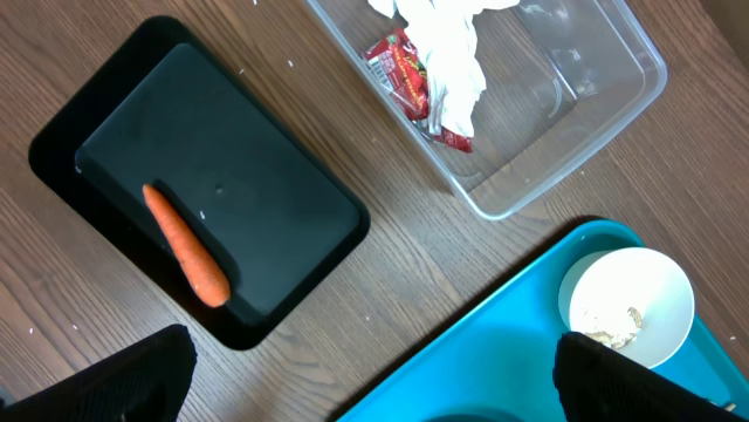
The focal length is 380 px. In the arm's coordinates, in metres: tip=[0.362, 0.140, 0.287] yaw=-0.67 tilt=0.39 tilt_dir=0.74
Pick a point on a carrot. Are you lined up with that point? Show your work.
Carrot: pixel (208, 283)
Spot straight below the gripper: (356, 225)
Error right in the image ≈ -0.142 m
Error up in the image ≈ -0.055 m
Image right, in the arm's axes = (cos(yaw), sin(yaw)) = (cos(-0.67), sin(-0.67)) = (0.784, -0.621)
Image up, in the arm's axes = (-sin(yaw), cos(yaw)) = (0.621, 0.784)
Move = error right × image right + error up × image up = -0.142 × (0.784, -0.621) + (-0.055) × (0.621, 0.784) = (-0.145, 0.045) m
New position = tip + move = (0.362, 0.140) + (-0.145, 0.045) = (0.217, 0.185) m
Distance to move = √((-0.145)² + 0.045²) = 0.152 m
Lined up (within 0.02 m)? 0.152 ≥ 0.02, so no
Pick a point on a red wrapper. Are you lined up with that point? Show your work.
Red wrapper: pixel (393, 63)
Spot straight below the gripper: (356, 225)
Error right in the image ≈ 0.033 m
Error up in the image ≈ 0.151 m
Image right, in the arm's axes = (cos(yaw), sin(yaw)) = (cos(-0.67), sin(-0.67)) = (0.784, -0.621)
Image up, in the arm's axes = (-sin(yaw), cos(yaw)) = (0.621, 0.784)
Move = error right × image right + error up × image up = 0.033 × (0.784, -0.621) + 0.151 × (0.621, 0.784) = (0.120, 0.098) m
New position = tip + move = (0.362, 0.140) + (0.120, 0.098) = (0.482, 0.238) m
Distance to move = √(0.120² + 0.098²) = 0.155 m
Lined up (within 0.02 m)? 0.155 ≥ 0.02, so no
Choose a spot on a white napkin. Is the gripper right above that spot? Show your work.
White napkin: pixel (440, 31)
Spot straight below the gripper: (356, 225)
Error right in the image ≈ 0.076 m
Error up in the image ≈ 0.181 m
Image right, in the arm's axes = (cos(yaw), sin(yaw)) = (cos(-0.67), sin(-0.67)) = (0.784, -0.621)
Image up, in the arm's axes = (-sin(yaw), cos(yaw)) = (0.621, 0.784)
Move = error right × image right + error up × image up = 0.076 × (0.784, -0.621) + 0.181 × (0.621, 0.784) = (0.172, 0.095) m
New position = tip + move = (0.362, 0.140) + (0.172, 0.095) = (0.534, 0.235) m
Distance to move = √(0.172² + 0.095²) = 0.196 m
Lined up (within 0.02 m)? 0.196 ≥ 0.02, so no
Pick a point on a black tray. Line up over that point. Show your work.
Black tray: pixel (162, 124)
Spot straight below the gripper: (356, 225)
Error right in the image ≈ -0.190 m
Error up in the image ≈ 0.098 m
Image right, in the arm's axes = (cos(yaw), sin(yaw)) = (cos(-0.67), sin(-0.67)) = (0.784, -0.621)
Image up, in the arm's axes = (-sin(yaw), cos(yaw)) = (0.621, 0.784)
Move = error right × image right + error up × image up = -0.190 × (0.784, -0.621) + 0.098 × (0.621, 0.784) = (-0.088, 0.195) m
New position = tip + move = (0.362, 0.140) + (-0.088, 0.195) = (0.274, 0.335) m
Distance to move = √((-0.088)² + 0.195²) = 0.214 m
Lined up to begin with (within 0.02 m)? 0.214 ≥ 0.02, so no
